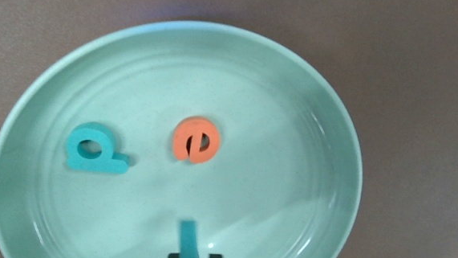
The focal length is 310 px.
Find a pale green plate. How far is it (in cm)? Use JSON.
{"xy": [336, 126], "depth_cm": 16.5}
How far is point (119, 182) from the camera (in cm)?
17.8
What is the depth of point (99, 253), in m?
0.192
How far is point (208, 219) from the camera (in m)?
0.198
